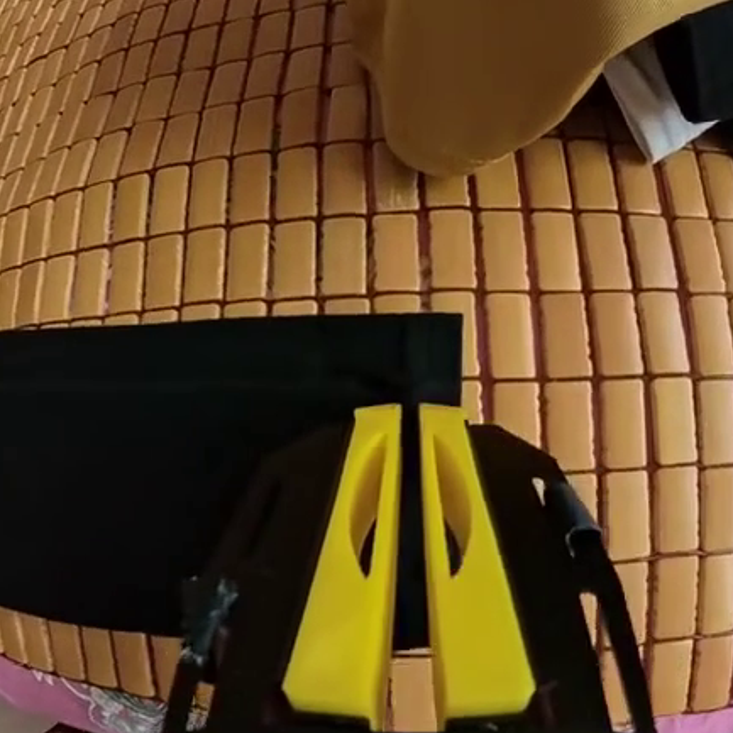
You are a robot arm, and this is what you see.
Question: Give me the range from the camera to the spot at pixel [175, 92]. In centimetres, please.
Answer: About 26.5cm

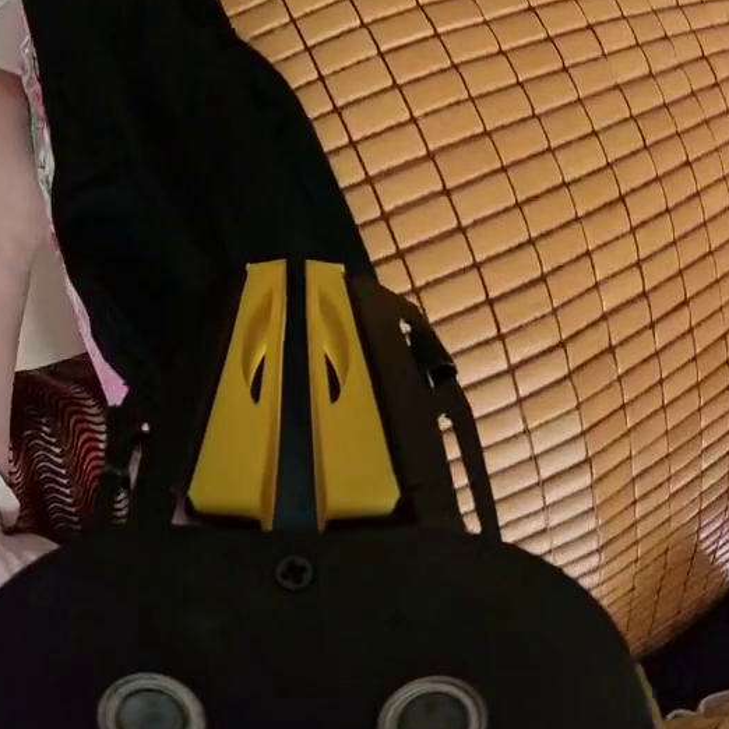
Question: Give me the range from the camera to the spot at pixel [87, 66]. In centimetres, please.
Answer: About 17.8cm

